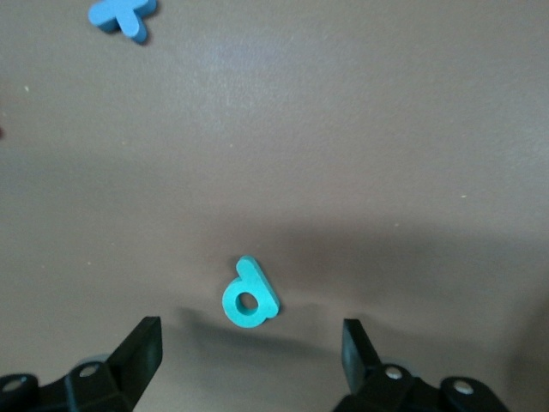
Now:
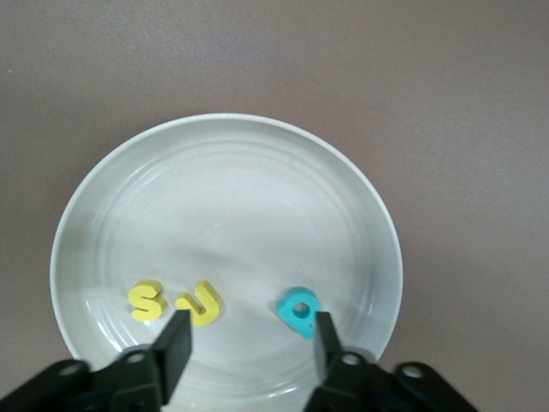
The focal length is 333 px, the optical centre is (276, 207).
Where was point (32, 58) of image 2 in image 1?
[491, 176]
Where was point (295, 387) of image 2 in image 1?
out of view
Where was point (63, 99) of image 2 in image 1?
[529, 216]
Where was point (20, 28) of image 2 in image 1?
[477, 145]
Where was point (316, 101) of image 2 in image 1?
out of view
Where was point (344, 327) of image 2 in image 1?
out of view
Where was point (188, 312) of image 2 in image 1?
on the gripper
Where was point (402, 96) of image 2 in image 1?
out of view
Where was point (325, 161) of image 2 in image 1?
out of view
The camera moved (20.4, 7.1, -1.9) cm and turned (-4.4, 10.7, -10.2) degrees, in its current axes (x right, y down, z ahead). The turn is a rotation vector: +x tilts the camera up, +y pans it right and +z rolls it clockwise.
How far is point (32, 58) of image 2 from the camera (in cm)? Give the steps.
Same point in image 1: (491, 176)
Lens distortion: small
Corrected for the turn = (491, 176) rotated by (4.4, -10.7, 10.2) degrees = (417, 184)
Shift in x = 417 - 32 = 385 px
Pixels from centre = 417 - 276 = 141 px
Depth = (focal length × move right - pixels from centre × move ahead) / shift = (333 × 20.4 - 141 × (-1.9)) / 385 = (6793.2 - (-267.9)) / 385 = 7061.1 / 385 = 18.3 cm
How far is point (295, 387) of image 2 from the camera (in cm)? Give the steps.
Same point in image 1: out of view, so can't triangulate
Depth ≈ 21.9 cm
